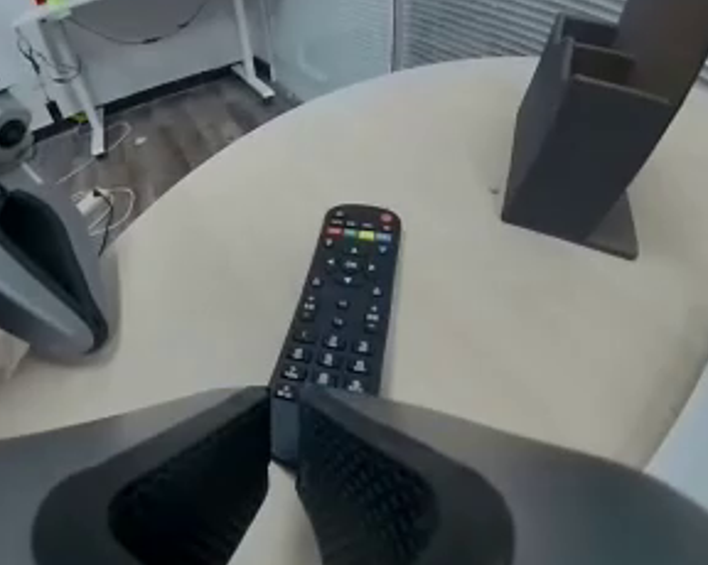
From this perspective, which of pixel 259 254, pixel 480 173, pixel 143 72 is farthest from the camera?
pixel 143 72

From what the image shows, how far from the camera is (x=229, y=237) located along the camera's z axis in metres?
0.23

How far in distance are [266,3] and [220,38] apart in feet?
1.14

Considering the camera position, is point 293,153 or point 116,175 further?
point 116,175

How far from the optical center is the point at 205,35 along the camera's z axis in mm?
1647

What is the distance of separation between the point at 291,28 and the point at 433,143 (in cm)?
167.6

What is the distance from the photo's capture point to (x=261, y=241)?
0.737ft

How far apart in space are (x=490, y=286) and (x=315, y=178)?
14.0 centimetres

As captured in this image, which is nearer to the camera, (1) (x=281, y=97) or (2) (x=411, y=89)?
(2) (x=411, y=89)

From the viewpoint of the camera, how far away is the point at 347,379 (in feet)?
0.50

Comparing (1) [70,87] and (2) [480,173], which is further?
(1) [70,87]

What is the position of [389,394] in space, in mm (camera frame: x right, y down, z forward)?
(17, 50, 171)

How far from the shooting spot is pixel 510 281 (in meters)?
0.21

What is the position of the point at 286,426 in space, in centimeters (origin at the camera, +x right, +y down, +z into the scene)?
(-2.5, 5.8, 14.7)

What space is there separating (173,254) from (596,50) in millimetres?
302

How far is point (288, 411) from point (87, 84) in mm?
2220

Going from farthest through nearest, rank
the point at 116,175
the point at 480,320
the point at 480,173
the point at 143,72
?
the point at 143,72, the point at 116,175, the point at 480,173, the point at 480,320

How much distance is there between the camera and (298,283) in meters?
0.21

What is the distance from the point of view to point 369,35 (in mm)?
1114

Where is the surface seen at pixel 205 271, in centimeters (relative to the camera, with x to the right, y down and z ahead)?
(-8.7, -0.5, 20.9)

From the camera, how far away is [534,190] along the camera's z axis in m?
0.21

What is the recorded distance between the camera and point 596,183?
193mm

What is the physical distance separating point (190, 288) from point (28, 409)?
0.11 metres
